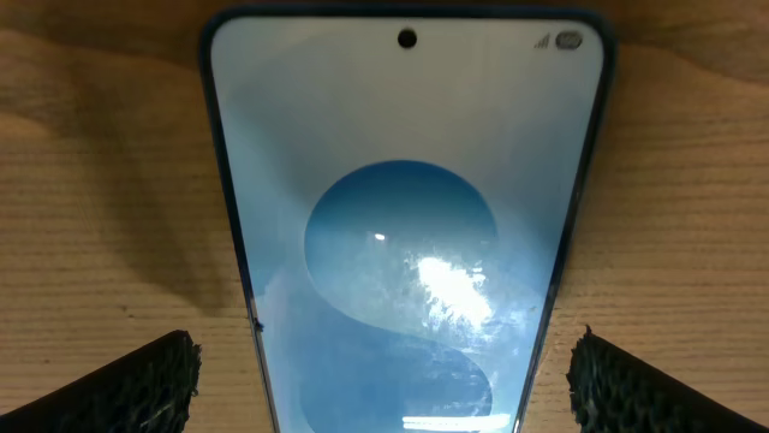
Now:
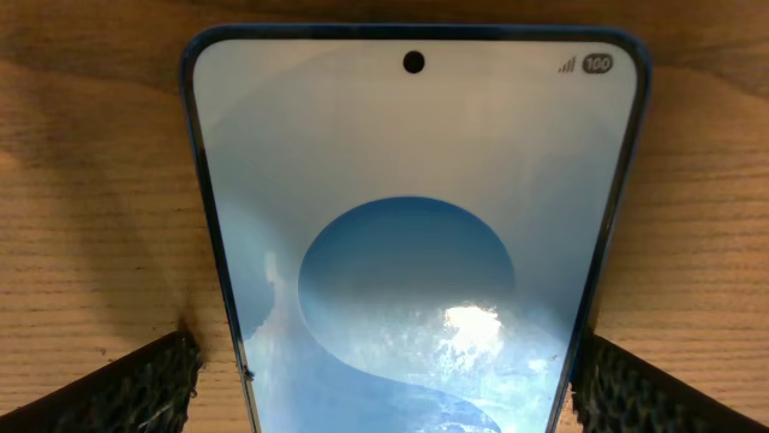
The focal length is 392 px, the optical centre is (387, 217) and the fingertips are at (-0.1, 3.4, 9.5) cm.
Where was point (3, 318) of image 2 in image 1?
[33, 277]
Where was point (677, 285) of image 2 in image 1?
[643, 245]
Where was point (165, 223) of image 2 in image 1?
[183, 188]
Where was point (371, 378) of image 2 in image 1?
[369, 328]
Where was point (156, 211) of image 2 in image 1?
[175, 176]
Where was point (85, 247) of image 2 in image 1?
[109, 210]
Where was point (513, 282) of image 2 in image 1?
[496, 238]
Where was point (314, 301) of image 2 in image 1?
[317, 258]
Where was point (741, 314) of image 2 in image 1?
[701, 272]
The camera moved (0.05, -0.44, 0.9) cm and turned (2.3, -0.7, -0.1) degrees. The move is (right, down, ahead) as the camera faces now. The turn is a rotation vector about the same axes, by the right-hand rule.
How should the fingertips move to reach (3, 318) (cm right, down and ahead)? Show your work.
Match in image 1: (33, 277)
Lens distortion: small
With the camera's turn undone = (33, 277) rotated by (-2.3, 0.7, 0.1) degrees = (39, 292)
Disparity in x = 39 - 3 = 36 px
Pixels from centre = 39 - 387 = -348 px
Depth = (focal length × move right - pixels from centre × move ahead) / disparity = (392 × 0.05 - (-348) × 0.9) / 36 = (19.6 - (-313.2)) / 36 = 332.8 / 36 = 9.2 cm
Right of the camera = (x - centre x) × depth / focal length = (3 - 387) × 9.2 / 392 = -9.0 cm
Down from the camera = (y - centre y) × depth / focal length = (318 - 217) × 9.2 / 392 = 2.4 cm
From the fingertips = (right, down, depth) - fingertips = (-9.0, 2.4, 9.2) - (-0.1, 3.4, 9.5) = (-8.9, -1.0, -0.3) cm
Between the fingers? no
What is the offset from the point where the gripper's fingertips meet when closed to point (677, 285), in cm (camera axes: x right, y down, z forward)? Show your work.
Match in image 1: (643, 245)
Lens distortion: small
With the camera's turn undone = (643, 245) rotated by (-2.3, 0.7, 0.1) degrees = (651, 262)
Disparity in x = 651 - 677 = -26 px
Pixels from centre = 651 - 387 = 264 px
Depth = (focal length × move right - pixels from centre × move ahead) / disparity = (392 × 0.05 - 264 × 0.9) / (-26) = (19.6 - 237.6) / (-26) = -218 / (-26) = 8.4 cm
Right of the camera = (x - centre x) × depth / focal length = (677 - 387) × 8.4 / 392 = 6.2 cm
Down from the camera = (y - centre y) × depth / focal length = (285 - 217) × 8.4 / 392 = 1.5 cm
From the fingertips = (right, down, depth) - fingertips = (6.2, 1.5, 8.4) - (-0.1, 3.4, 9.5) = (6.3, -1.9, -1.1) cm
Between the fingers? no
